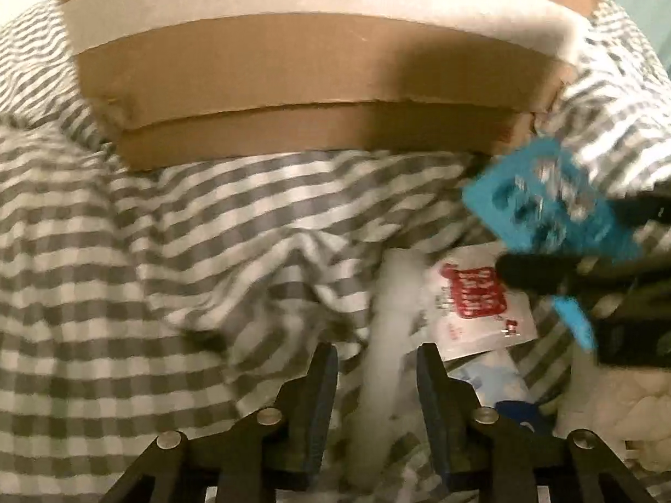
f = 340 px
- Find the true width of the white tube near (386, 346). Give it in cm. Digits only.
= 2.3
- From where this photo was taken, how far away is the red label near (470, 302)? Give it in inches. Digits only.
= 7.9
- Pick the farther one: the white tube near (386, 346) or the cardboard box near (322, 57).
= white tube
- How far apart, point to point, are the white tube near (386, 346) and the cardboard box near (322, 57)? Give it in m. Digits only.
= 0.155
